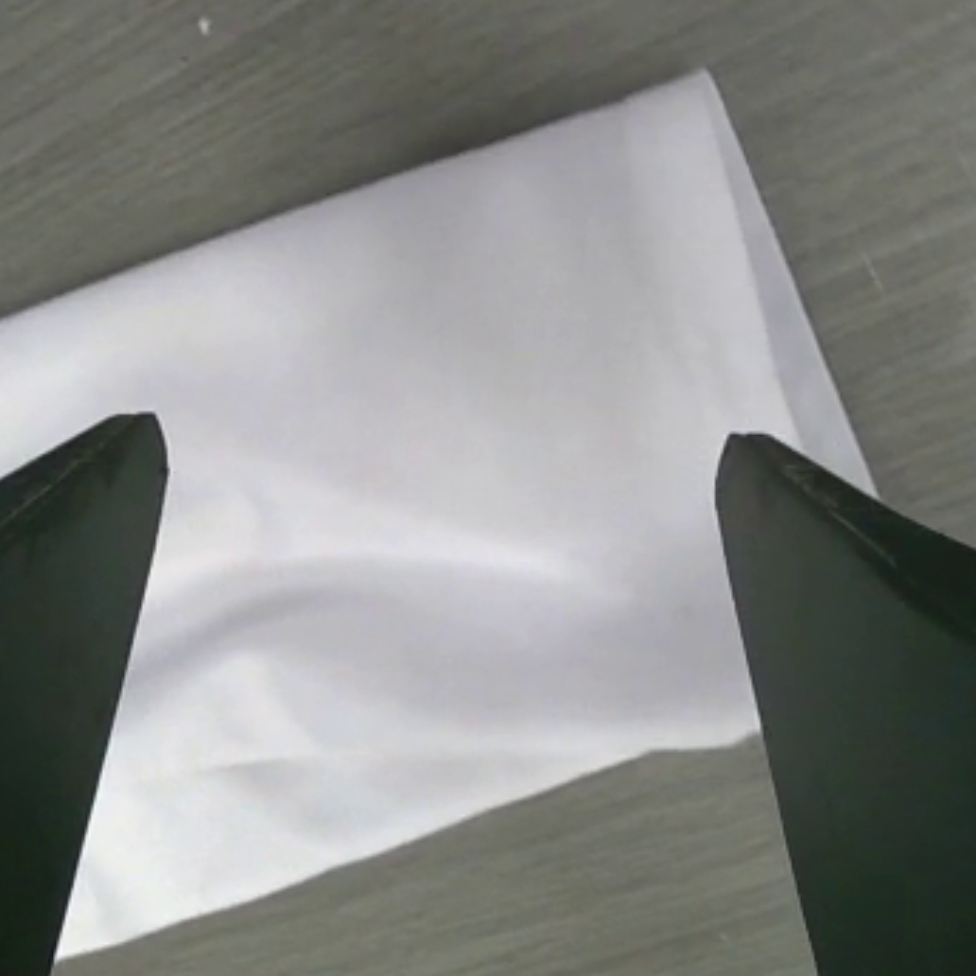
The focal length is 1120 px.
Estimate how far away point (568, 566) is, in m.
0.27
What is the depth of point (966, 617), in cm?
8.5
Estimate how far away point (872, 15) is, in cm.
23.0
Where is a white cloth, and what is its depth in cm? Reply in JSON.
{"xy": [446, 392], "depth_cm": 26.3}
